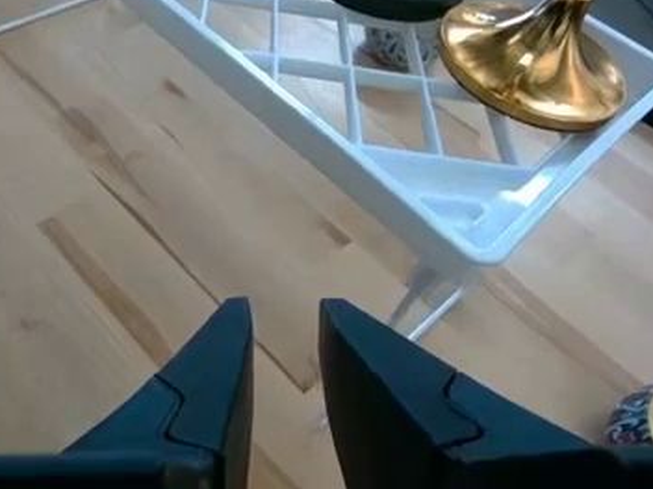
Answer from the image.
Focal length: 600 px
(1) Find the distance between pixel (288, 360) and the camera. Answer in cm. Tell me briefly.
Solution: From where the picture was taken, pixel (288, 360) is about 29.3cm away.
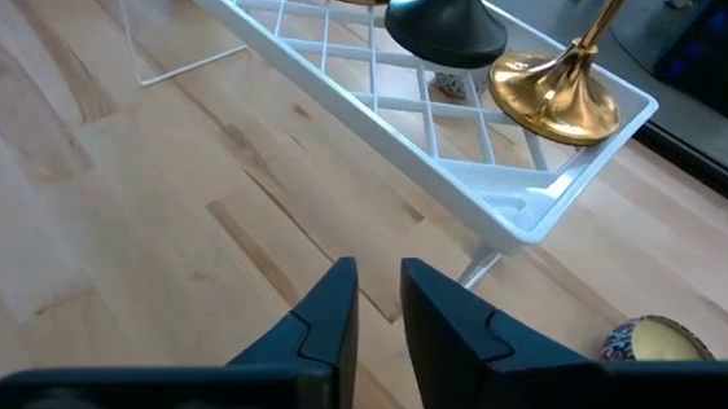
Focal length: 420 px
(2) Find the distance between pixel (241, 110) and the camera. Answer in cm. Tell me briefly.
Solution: From where the picture was taken, pixel (241, 110) is about 38.0cm away.
